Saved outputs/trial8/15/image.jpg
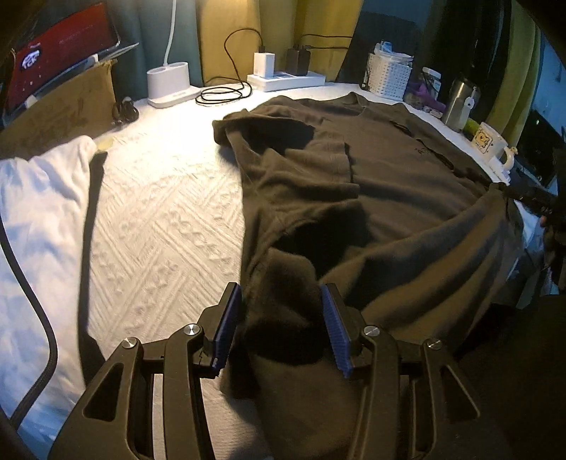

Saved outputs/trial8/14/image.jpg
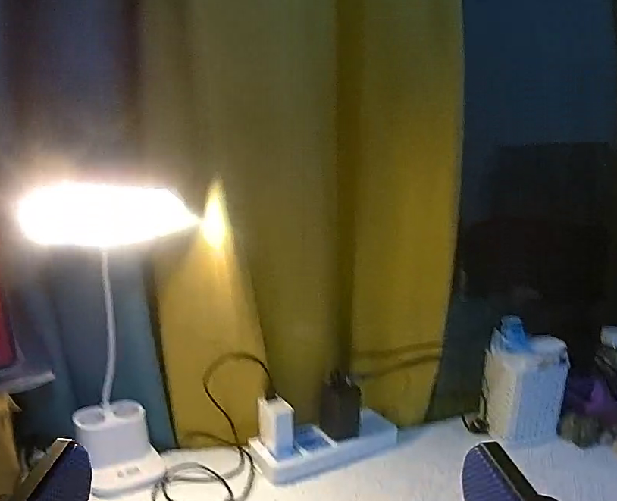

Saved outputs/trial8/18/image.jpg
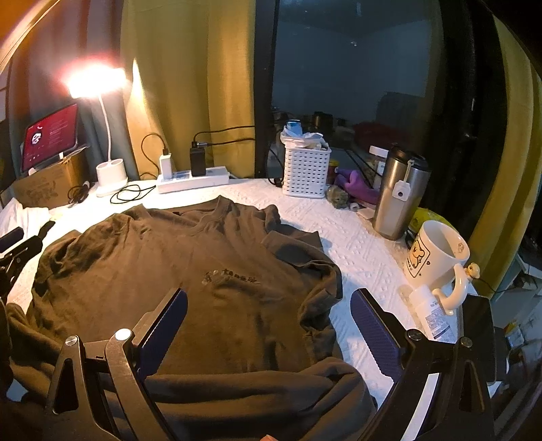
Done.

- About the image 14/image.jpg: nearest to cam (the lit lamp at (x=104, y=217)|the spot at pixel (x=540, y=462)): The lit lamp at (x=104, y=217)
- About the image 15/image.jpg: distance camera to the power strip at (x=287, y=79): 38.4 cm
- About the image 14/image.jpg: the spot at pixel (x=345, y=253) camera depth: 57.2 cm
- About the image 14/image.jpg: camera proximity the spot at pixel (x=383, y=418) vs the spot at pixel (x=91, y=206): The spot at pixel (x=91, y=206)
